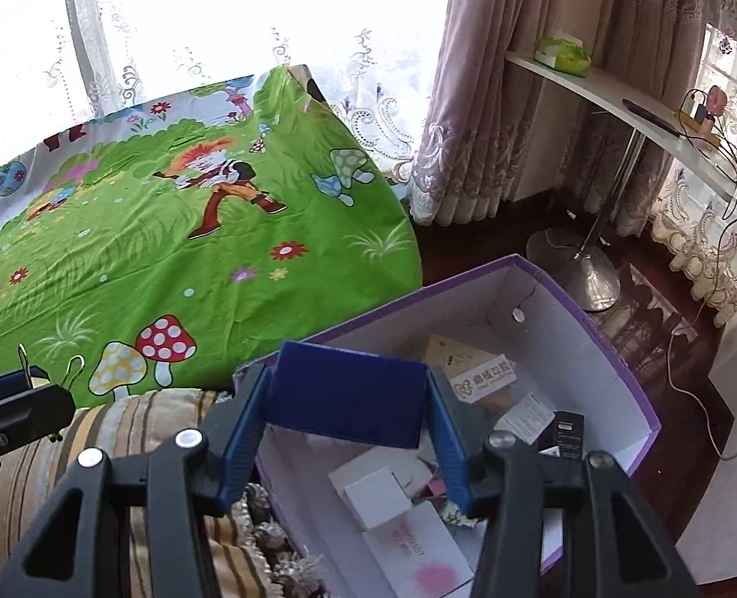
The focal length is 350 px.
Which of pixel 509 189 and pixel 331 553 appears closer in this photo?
pixel 331 553

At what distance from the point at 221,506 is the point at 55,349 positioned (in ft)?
1.13

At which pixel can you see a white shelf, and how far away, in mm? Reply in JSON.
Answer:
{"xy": [592, 89], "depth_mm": 619}

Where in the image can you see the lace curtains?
(203, 20)

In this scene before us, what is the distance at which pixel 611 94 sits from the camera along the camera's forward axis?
2.089 ft

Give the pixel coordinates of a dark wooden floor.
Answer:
(686, 334)

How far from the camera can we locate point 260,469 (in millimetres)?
213

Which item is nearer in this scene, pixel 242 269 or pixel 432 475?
pixel 432 475

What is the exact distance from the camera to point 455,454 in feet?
0.26

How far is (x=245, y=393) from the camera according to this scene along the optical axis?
3.89 inches

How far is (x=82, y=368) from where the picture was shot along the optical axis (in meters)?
0.25

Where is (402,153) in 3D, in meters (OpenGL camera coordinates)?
(0.122, 0.494, -1.131)

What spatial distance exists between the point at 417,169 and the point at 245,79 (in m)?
0.66

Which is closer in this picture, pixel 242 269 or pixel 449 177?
pixel 242 269

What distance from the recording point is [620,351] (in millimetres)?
1043

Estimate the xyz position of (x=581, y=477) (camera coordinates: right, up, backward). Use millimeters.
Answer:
(52, -44, -66)

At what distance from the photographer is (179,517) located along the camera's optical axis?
0.05 meters

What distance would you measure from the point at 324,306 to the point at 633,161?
1090 mm

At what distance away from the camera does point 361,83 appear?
0.84 meters

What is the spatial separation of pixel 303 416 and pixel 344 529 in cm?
24.1
